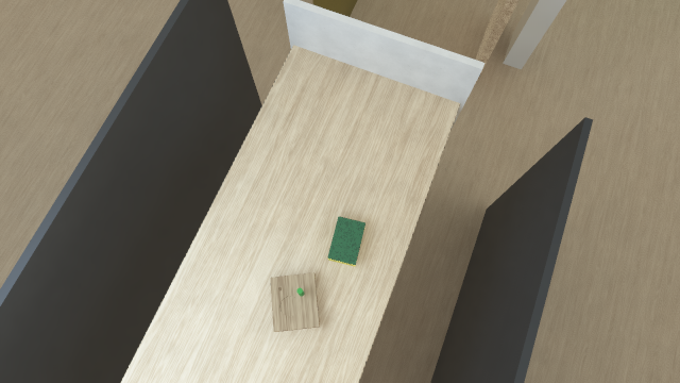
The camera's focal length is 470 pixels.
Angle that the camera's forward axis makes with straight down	18 degrees
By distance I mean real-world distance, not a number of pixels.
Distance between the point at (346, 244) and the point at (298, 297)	17 cm
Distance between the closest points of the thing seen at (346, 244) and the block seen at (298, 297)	5 cm
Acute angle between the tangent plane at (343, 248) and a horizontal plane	0 degrees
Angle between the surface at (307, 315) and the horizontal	0 degrees
